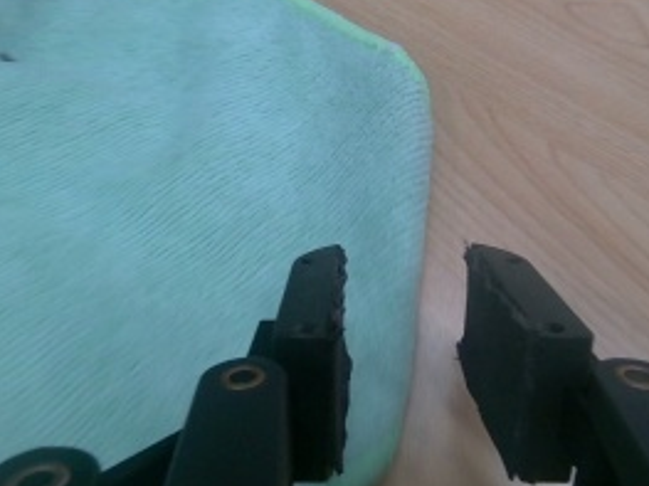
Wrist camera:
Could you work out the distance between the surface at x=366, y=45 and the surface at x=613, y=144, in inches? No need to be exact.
3 in
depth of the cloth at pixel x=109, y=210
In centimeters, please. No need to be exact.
16 cm
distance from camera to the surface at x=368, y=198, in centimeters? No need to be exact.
15 cm
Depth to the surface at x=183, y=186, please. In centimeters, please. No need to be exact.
16 cm
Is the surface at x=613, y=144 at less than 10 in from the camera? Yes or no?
yes
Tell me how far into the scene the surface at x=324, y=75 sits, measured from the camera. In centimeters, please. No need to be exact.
18 cm
